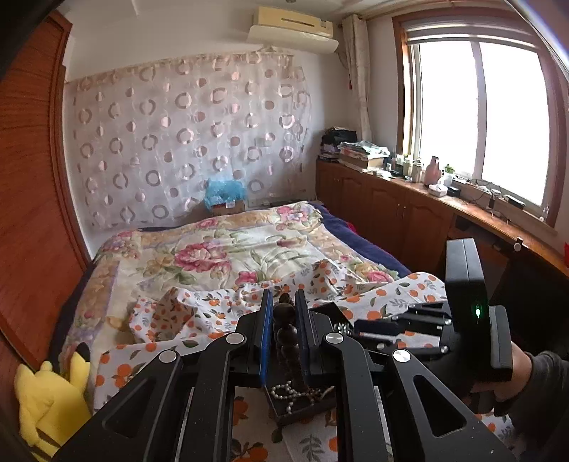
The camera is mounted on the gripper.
Check whether the distance from the camera to the box located at (x=302, y=412) exceeds 3.5 inches.
A) Yes B) No
-> A) Yes
Tell me the distance between the spot at (x=172, y=345) and the cluttered wooden cabinet located at (x=408, y=210).
A) 28.4 inches B) 59.3 inches
-> B) 59.3 inches
Figure out whether the cluttered wooden cabinet located at (x=408, y=210) or the floral quilt located at (x=221, y=248) is nearer the camera.
A) the cluttered wooden cabinet B) the floral quilt
-> B) the floral quilt
Tell me: the spot at (x=172, y=345) or the spot at (x=213, y=325), which is nearer the camera?
A) the spot at (x=213, y=325) B) the spot at (x=172, y=345)
-> B) the spot at (x=172, y=345)
I want the one farther from the camera, the spot at (x=297, y=260) or the spot at (x=198, y=94).
A) the spot at (x=297, y=260) B) the spot at (x=198, y=94)
-> B) the spot at (x=198, y=94)
does the spot at (x=411, y=119) sit closer to the lens than the spot at (x=324, y=284) does
A) No B) Yes
-> A) No
Give the depth of the spot at (x=236, y=246) relative to the camera.
A) 17.4 inches B) 27.2 inches C) 66.9 inches D) 42.7 inches
-> D) 42.7 inches
What distance is there between the box located at (x=302, y=412) and the floral quilt located at (x=221, y=248)?
A) 79.7 inches B) 38.2 inches
-> B) 38.2 inches
